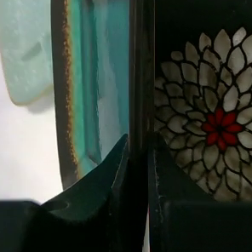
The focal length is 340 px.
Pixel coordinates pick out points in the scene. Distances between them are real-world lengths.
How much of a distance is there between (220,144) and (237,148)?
1.3 centimetres

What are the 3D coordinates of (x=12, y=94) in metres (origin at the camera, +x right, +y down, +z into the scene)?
(-0.135, -0.039, 0.413)

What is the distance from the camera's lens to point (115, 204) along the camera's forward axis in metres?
0.08

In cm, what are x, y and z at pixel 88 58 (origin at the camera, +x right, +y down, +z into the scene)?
(-2.4, -4.5, 22.4)

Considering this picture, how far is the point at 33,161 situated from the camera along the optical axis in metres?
0.42

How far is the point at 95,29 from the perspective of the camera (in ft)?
0.66

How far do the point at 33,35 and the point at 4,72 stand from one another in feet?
0.21

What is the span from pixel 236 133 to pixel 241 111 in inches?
0.60

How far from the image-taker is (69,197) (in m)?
0.08

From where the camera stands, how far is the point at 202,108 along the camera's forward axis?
0.25m

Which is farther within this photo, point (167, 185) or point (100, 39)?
point (100, 39)

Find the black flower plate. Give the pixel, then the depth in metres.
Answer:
(239, 63), 0.228 metres

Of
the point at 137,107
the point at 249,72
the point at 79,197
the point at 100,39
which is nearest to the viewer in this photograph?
the point at 79,197

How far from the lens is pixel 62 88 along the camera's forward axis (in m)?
0.28

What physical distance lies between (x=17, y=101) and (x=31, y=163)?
0.251 ft

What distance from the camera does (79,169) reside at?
278 millimetres

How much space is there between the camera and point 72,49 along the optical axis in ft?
0.81

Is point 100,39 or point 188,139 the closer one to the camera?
point 100,39
